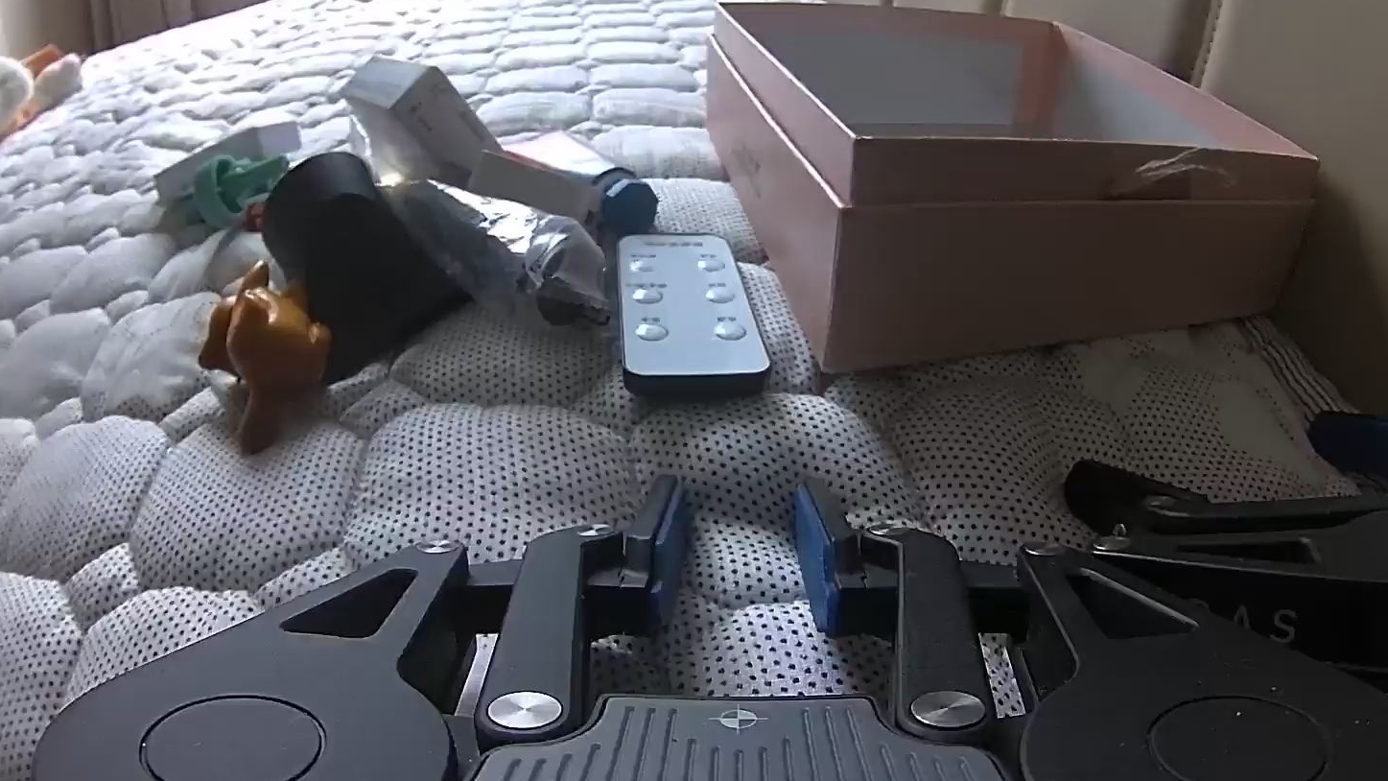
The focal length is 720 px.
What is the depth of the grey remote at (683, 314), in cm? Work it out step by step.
True span ≈ 4.0 cm
Edge pixels: (618, 324), (750, 305)
Span in pixels = √((750 - 618)² + (324 - 305)²) = 133 px
Depth = focal length · true span / span in pixels = 720 · 4.0 / 133 = 21.7 cm
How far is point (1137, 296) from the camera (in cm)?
21.7
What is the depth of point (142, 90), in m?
0.54
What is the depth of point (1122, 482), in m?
0.16
